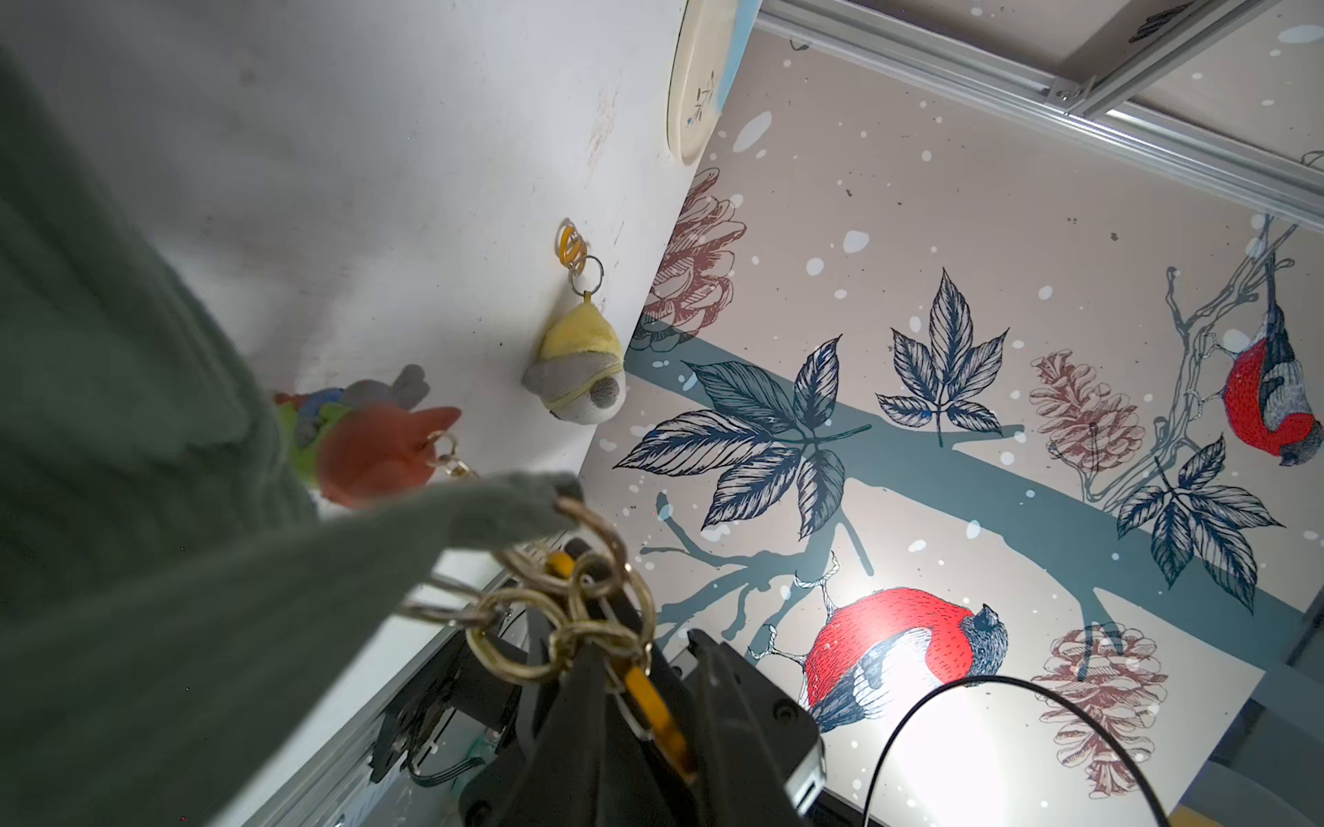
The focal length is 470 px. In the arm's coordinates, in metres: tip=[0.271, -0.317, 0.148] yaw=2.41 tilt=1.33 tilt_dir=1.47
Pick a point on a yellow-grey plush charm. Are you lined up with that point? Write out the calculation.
Yellow-grey plush charm: pixel (577, 373)
Going straight down, the gripper lands at: (114, 405)
Offset right in the picture ≈ 0.085 m
Offset up in the picture ≈ -0.204 m, after correcting for the viewing angle (in raw pixels, the point is above the landing spot)
Picture right, in the arm's axes = (cos(yaw), sin(yaw)) = (cos(2.41), sin(2.41)) = (-0.744, 0.668)
Picture up, in the arm's axes = (-sin(yaw), cos(yaw)) = (-0.668, -0.744)
Move = offset right × picture right + offset up × picture up = 0.085 × (-0.744, 0.668) + (-0.204) × (-0.668, -0.744) = (0.073, 0.209) m
New position = tip + move = (0.271, -0.317) + (0.073, 0.209) = (0.344, -0.108) m
Length of the move = √(0.073² + 0.209²) = 0.221 m
Lined up (within 0.02 m)? 0.221 ≥ 0.02, so no
